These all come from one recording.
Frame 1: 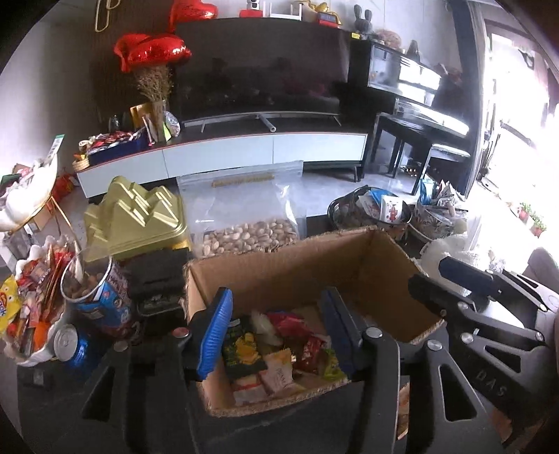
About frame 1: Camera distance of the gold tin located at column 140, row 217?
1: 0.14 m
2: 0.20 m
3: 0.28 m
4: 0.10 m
3: 0.28 m
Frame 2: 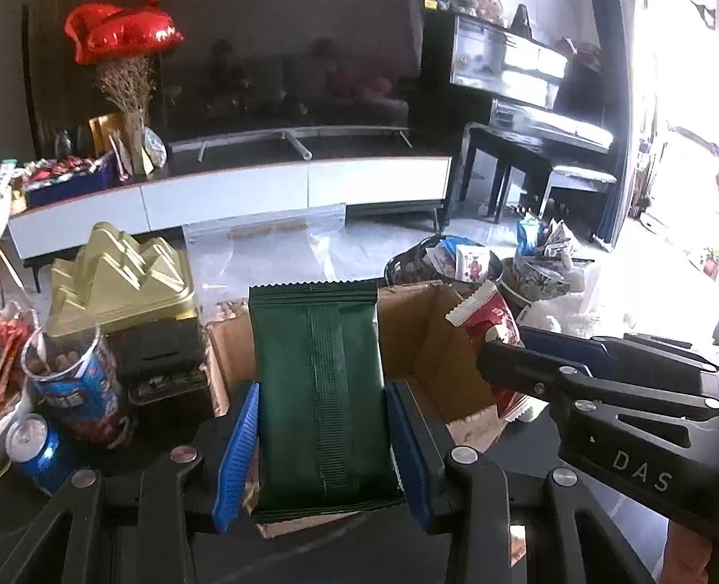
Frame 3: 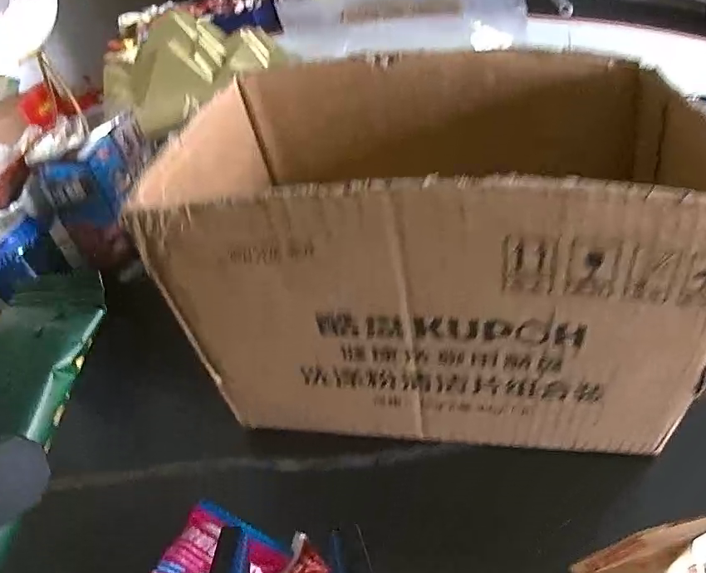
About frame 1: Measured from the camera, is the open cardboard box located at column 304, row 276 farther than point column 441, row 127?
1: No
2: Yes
1: No
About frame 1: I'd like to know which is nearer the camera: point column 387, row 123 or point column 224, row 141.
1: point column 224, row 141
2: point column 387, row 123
1: point column 224, row 141
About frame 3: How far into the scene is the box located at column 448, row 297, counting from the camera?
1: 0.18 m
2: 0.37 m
1: 0.18 m
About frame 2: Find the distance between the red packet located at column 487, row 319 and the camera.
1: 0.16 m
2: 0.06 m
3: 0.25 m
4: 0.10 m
1: 0.16 m
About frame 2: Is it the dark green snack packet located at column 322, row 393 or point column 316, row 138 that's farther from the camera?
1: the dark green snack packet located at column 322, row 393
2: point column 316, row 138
2: point column 316, row 138
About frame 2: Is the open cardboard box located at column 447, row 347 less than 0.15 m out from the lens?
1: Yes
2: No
2: No
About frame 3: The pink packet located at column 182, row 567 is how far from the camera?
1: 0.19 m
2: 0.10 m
1: 0.19 m
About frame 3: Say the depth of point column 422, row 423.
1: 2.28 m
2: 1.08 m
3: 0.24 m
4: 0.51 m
3: 0.24 m
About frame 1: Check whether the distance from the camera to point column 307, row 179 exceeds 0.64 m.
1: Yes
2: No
1: Yes
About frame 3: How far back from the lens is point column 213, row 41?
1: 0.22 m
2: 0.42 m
2: 0.42 m
